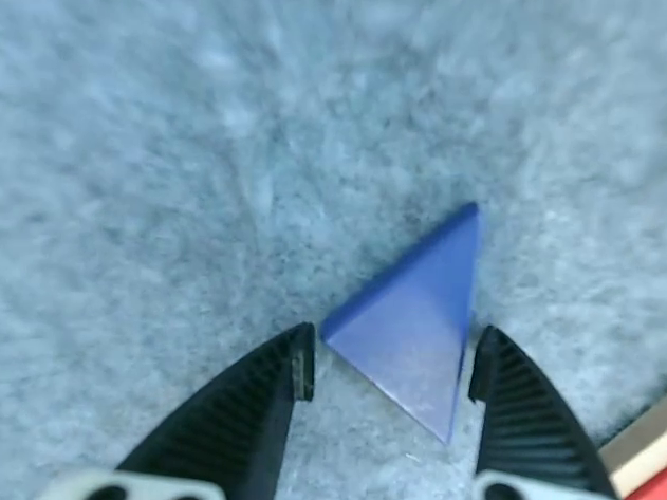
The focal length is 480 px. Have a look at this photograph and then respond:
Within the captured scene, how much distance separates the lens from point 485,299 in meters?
0.116

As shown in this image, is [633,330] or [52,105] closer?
[52,105]

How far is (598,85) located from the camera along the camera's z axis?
94 mm

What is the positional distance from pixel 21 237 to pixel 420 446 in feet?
0.385

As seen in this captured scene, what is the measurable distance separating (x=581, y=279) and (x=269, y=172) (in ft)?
0.254

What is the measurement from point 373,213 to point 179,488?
65 millimetres

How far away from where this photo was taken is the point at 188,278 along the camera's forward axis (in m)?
0.115

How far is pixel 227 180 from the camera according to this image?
104 mm

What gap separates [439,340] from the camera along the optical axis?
11.3cm

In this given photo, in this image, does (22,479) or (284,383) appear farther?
(22,479)

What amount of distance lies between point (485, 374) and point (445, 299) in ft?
0.060

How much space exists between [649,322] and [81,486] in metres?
0.126

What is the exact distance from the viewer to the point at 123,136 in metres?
0.100

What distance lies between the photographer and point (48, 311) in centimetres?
12.1

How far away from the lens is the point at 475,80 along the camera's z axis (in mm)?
94

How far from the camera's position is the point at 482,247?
11.0cm

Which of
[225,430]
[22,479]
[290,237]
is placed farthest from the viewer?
[22,479]

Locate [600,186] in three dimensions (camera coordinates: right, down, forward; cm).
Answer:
(5.8, -1.4, 10.3)

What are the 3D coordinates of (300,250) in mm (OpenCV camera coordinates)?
(-8, 0, 112)

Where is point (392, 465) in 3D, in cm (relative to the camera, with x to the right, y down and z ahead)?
(1.8, 6.4, 14.2)

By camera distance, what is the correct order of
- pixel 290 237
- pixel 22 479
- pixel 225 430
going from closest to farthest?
pixel 225 430 < pixel 290 237 < pixel 22 479

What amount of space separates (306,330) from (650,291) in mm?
84

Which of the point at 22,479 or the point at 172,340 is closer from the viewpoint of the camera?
the point at 172,340
